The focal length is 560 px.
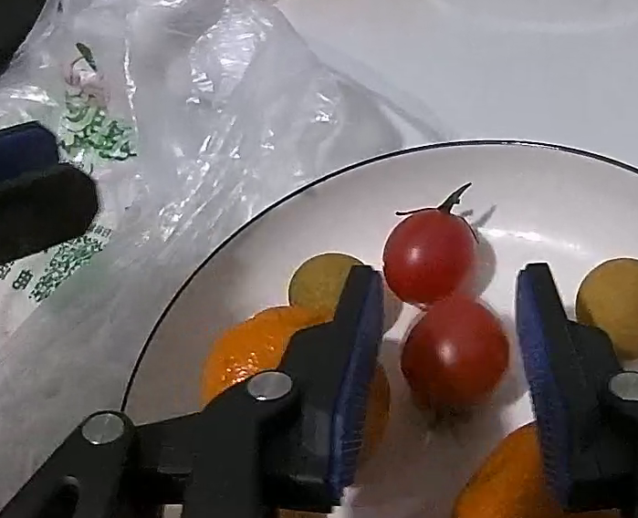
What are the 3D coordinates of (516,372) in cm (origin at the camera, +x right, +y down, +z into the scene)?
(5.1, 3.2, 14.4)

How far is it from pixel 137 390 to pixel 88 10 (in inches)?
8.98

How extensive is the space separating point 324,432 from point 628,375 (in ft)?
0.155

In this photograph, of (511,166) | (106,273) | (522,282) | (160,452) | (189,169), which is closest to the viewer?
(160,452)

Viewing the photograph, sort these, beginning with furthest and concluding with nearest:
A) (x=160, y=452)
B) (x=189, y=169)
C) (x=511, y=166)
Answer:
(x=189, y=169), (x=511, y=166), (x=160, y=452)

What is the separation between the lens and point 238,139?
0.170 m

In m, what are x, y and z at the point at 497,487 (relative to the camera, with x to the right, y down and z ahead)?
(0.032, 0.046, 0.100)

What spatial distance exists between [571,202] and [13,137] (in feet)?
0.546

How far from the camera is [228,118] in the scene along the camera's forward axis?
0.595ft

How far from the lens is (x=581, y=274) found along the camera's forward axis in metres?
0.147

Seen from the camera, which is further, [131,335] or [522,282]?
[131,335]

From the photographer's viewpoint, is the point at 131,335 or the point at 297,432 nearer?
the point at 297,432

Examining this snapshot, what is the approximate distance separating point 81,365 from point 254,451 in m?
0.157

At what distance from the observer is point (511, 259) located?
0.522ft

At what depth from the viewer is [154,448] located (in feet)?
0.273

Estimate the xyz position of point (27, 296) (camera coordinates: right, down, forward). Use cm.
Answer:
(-14.1, 2.5, 24.6)

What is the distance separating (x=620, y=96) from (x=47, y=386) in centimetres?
25.8

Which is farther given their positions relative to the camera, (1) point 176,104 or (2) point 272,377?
(1) point 176,104

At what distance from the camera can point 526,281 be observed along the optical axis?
0.362 feet

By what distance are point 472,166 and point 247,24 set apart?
0.099 m

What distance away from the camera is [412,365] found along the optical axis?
0.131 meters

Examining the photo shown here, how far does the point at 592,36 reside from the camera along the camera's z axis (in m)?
0.215

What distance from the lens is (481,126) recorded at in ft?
0.683
